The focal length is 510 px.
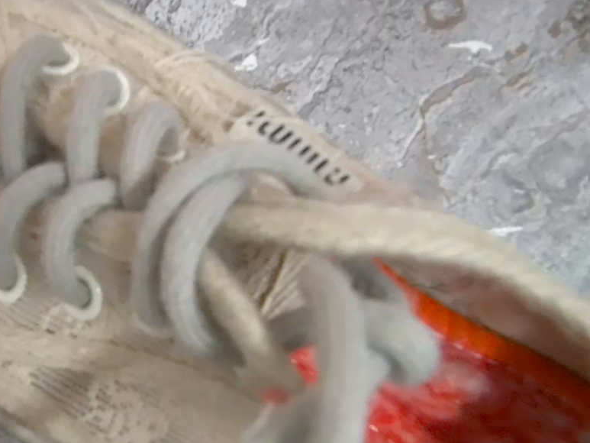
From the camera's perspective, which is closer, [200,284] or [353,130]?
[200,284]

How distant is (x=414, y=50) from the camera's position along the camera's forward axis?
0.582ft

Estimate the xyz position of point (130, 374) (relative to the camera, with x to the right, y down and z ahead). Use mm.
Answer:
(-27, 23, 79)

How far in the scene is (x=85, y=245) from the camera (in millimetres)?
75

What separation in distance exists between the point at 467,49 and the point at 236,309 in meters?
0.143

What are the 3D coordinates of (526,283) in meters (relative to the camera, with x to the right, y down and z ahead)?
(0.031, 0.009, 0.083)

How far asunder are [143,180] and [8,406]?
0.045 metres

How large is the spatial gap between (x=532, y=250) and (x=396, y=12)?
7.7 cm

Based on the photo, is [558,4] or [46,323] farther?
[558,4]

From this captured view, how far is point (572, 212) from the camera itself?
6.90 inches

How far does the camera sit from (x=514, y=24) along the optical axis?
0.188 meters

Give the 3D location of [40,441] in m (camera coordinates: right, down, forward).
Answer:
(-0.045, 0.037, 0.080)

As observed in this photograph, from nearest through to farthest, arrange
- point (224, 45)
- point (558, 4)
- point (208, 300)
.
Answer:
point (208, 300), point (224, 45), point (558, 4)

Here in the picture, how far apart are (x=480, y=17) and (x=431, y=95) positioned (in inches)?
1.14

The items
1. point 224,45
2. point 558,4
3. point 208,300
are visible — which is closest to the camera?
point 208,300

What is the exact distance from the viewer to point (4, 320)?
7.9 centimetres

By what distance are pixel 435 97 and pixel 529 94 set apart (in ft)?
0.092

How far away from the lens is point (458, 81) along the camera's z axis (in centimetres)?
17.8

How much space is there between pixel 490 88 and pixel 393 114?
0.031 m

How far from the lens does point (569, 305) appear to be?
0.277 feet

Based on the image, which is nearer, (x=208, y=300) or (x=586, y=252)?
(x=208, y=300)

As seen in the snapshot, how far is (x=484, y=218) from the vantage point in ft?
0.552

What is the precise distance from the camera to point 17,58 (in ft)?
0.285
